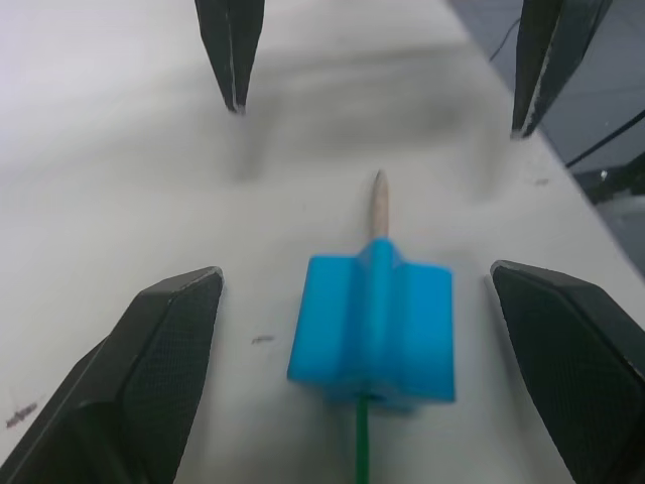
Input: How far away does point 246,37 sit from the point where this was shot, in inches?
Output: I'd say 4.0 inches.
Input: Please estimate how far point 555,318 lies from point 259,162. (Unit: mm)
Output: Estimated: 97 millimeters.
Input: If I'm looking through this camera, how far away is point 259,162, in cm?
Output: 13.3 centimeters, roughly.
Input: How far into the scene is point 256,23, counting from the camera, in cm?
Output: Maybe 10.6 centimeters.
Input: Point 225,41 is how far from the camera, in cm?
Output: About 9.9 centimeters from the camera.
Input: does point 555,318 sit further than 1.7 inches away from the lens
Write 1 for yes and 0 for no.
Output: 1
